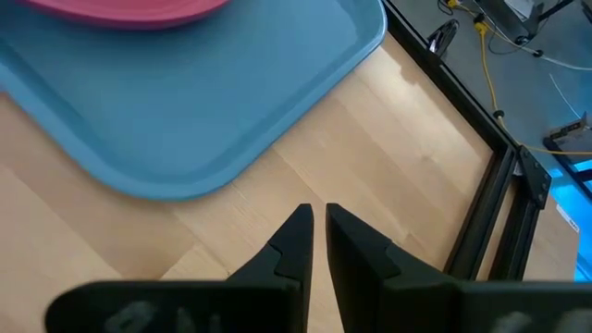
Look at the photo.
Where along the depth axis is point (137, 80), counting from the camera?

21.6 centimetres.

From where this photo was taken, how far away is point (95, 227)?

17.6 centimetres.

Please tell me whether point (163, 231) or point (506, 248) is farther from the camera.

Point (506, 248).

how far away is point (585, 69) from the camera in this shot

278.4 centimetres.

